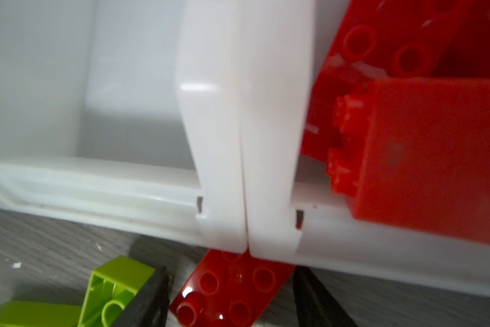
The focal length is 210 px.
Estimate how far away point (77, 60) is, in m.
0.12
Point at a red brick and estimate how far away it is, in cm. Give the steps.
Position in the image: (225, 304)
Opposite edges: (197, 266), (261, 314)
Size in the image = √((261 − 197)² + (314 − 266)²) = 80 px
Actual size ≈ 3.1 cm
Distance = focal length × actual size / size in the image = 210 × 3.1 / 80 = 8.1 cm
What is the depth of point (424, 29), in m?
0.06
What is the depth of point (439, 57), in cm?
6.4
